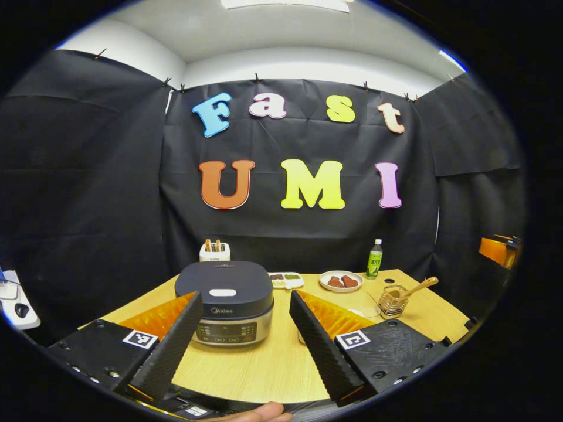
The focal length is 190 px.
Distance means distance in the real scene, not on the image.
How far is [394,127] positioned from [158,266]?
65.82 inches

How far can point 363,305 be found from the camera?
475mm

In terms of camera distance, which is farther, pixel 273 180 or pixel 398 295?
pixel 273 180

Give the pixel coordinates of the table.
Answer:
(254,366)

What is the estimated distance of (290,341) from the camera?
33.4 cm

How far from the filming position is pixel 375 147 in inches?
35.03

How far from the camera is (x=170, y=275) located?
878 mm

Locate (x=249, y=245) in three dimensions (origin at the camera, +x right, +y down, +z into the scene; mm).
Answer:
(-152, 189, 881)

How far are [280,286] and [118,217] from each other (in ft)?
2.785

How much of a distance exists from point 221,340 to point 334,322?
0.296 meters

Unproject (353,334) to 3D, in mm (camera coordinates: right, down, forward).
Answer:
(46, 79, 79)

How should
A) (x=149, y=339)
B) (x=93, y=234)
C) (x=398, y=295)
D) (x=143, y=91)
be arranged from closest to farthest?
(x=149, y=339)
(x=398, y=295)
(x=93, y=234)
(x=143, y=91)

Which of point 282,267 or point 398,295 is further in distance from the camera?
point 282,267

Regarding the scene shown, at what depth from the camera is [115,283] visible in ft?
1.895

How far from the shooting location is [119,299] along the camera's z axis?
56.9cm

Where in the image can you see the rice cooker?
[224, 293]

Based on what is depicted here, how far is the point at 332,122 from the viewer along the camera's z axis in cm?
90.9

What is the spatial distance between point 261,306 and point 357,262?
0.760 meters

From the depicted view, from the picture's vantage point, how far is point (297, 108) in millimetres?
916
